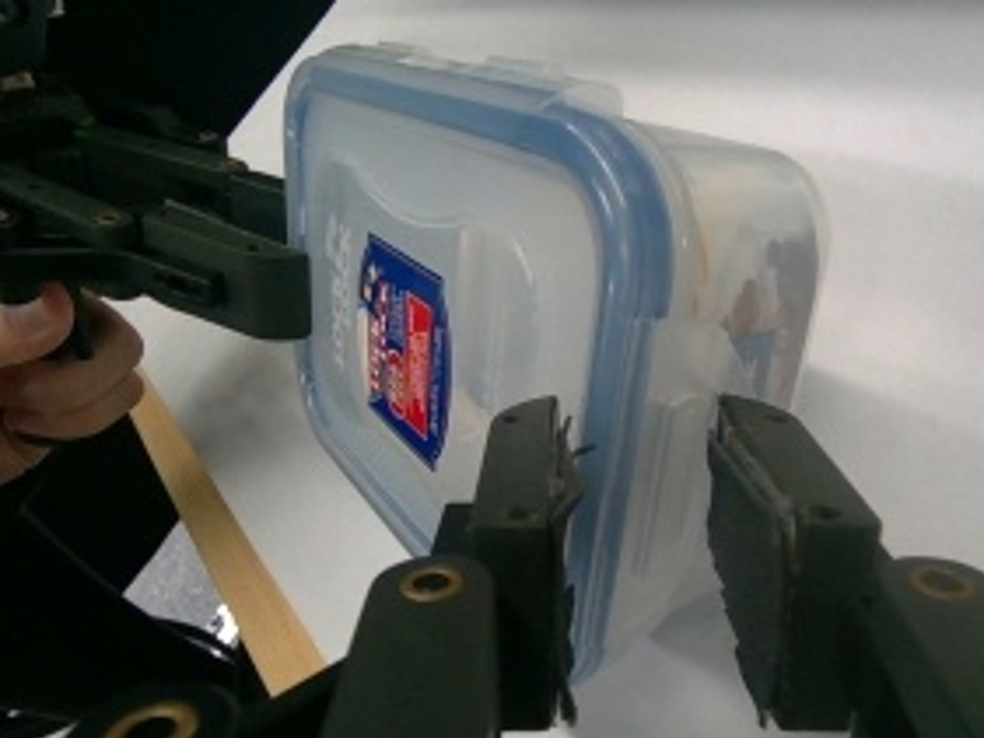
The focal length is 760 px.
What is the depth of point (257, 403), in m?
0.289
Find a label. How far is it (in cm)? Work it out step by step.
Location: (400, 288)
Opposite edges: (401, 254), (415, 450)
Apparent span = √((415 − 401)² + (450 − 254)²) = 196 px
Real span ≈ 4.2 cm
Distance from the camera = focal length × real span / apparent span = 760 × 4.2 / 196 = 16.3 cm
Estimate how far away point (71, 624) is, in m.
0.422
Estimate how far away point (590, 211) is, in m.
0.091
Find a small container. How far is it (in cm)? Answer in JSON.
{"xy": [565, 253], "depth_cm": 9.7}
